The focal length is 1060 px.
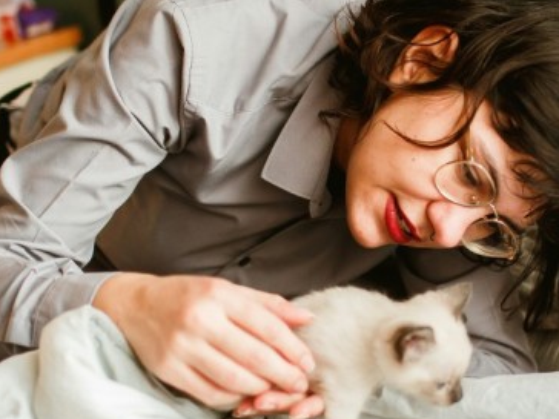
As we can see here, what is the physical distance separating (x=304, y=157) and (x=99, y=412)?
44 centimetres

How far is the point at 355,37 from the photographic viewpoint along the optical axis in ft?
3.97

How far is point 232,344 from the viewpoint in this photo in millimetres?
896

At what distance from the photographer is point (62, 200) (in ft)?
3.69

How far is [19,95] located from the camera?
1640mm

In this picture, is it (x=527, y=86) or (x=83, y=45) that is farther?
(x=83, y=45)

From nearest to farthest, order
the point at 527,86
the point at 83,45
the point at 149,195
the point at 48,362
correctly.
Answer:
the point at 48,362 < the point at 527,86 < the point at 149,195 < the point at 83,45

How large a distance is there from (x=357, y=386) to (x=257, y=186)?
350 mm

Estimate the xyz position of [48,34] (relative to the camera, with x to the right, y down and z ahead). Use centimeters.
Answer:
(-51, -39, 240)

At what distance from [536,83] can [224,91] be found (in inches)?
13.9

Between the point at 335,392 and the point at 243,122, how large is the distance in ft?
1.20

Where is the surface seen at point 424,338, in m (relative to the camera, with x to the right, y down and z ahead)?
(0.13, 0.11, 0.94)

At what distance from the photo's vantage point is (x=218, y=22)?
119cm

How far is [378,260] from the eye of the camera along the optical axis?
1.35 meters

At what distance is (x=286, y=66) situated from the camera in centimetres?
122

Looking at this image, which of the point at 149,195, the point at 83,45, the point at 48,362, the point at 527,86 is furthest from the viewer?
the point at 83,45

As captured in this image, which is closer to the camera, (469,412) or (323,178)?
(469,412)

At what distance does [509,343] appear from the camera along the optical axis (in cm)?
126

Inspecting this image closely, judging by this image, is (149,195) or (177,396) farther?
(149,195)

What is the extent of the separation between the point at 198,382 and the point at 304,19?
516 mm

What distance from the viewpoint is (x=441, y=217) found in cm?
104

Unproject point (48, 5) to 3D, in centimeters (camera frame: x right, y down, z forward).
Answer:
(-54, -48, 252)

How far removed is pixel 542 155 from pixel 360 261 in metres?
0.37
